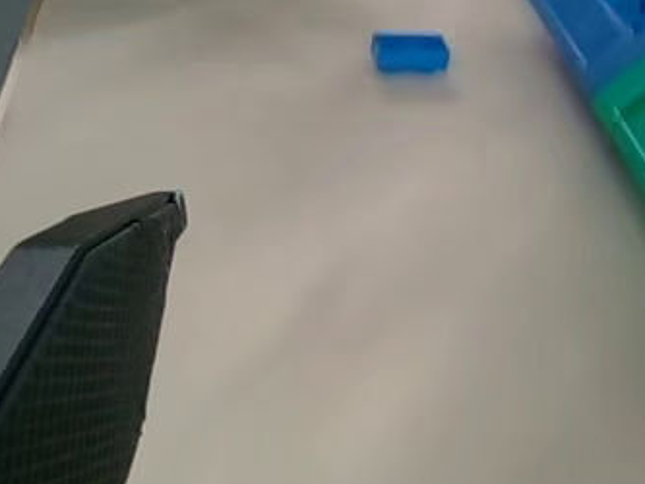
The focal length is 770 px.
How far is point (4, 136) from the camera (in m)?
0.252
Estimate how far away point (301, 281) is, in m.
0.220
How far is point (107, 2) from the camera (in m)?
0.329
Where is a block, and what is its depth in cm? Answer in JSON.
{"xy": [407, 53], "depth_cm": 31.3}
